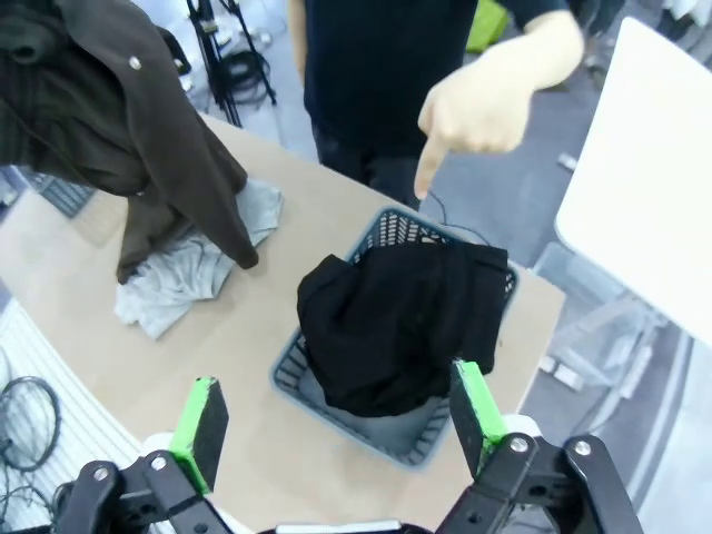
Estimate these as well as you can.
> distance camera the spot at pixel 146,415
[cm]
58.3 cm.
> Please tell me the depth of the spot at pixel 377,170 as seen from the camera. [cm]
The camera is 91.4 cm from the spot at pixel 377,170.
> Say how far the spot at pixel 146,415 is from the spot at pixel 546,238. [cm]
~166.6 cm
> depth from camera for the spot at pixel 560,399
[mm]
Depth: 1416 mm.
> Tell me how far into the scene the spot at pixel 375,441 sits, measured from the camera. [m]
Somewhere near 0.558 m.
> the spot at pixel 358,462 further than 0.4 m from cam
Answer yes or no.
yes
